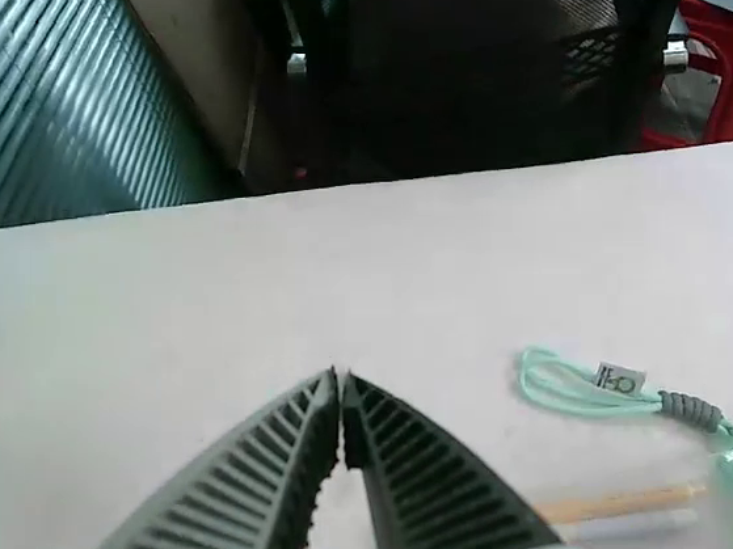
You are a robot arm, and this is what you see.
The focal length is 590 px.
In terms of distance from the camera, by what margin does point column 651, row 143 exceed point column 32, row 514? (Unit: centimetres) Roughly is fine.
About 96 cm.
Which is nearest the camera out of point column 439, row 526 and point column 477, row 288?
Point column 439, row 526.
Which of the strap near column 568, row 384 or point column 148, row 232 is the shorter distance from the camera?
The strap near column 568, row 384.
Give the depth of point column 551, row 351 relative to the camera. (Unit: centimetres) Roughly is fine.
About 42 cm.
dist point column 477, row 288 to the strap near column 568, row 384? (Unit: centimetres) Roughly is fine.
About 10 cm.
How far off is point column 657, row 174 from whoever took this picture? (Unit: centimetres) Roughly is fine.
About 50 cm.
